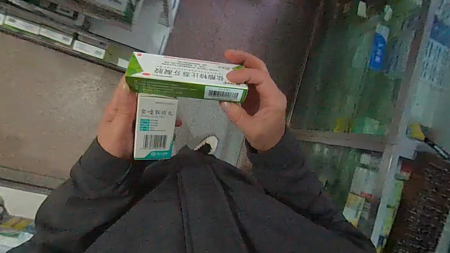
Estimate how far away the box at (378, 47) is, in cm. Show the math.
Opposite edges: (383, 25), (374, 70)
Real size ≈ 22.8 cm
Apparent size = √((383 − 374)² + (70 − 25)²) = 46 px
Focal length ≈ 210 px
Depth = focal length × real size / apparent size = 210 × 22.8 / 46 = 104.1 cm
